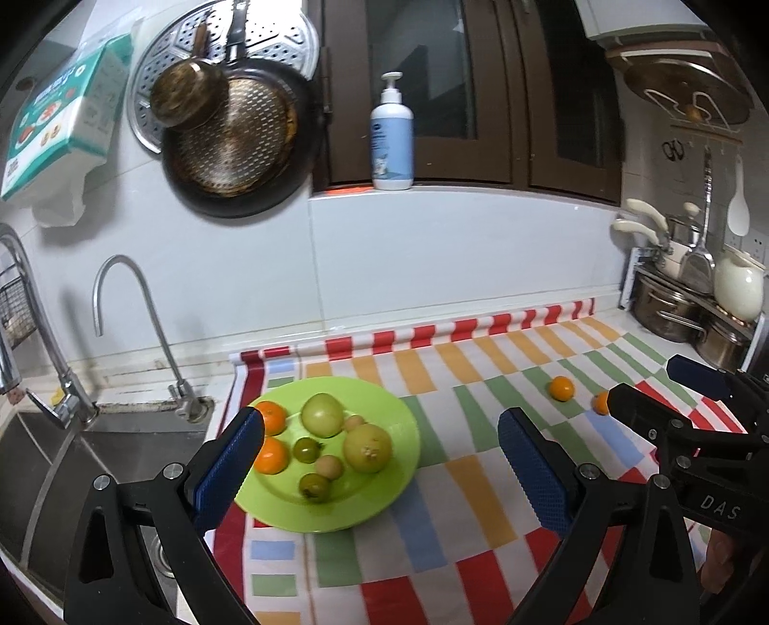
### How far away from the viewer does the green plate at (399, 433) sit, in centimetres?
30.7 cm

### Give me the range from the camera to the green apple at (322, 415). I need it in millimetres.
301 mm

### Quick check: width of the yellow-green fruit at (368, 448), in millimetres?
47 mm

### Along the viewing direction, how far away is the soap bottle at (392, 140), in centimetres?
35.5 cm

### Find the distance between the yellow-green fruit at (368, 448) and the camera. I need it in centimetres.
25.3 cm

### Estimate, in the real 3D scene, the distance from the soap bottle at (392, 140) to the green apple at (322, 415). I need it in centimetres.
36.8 cm

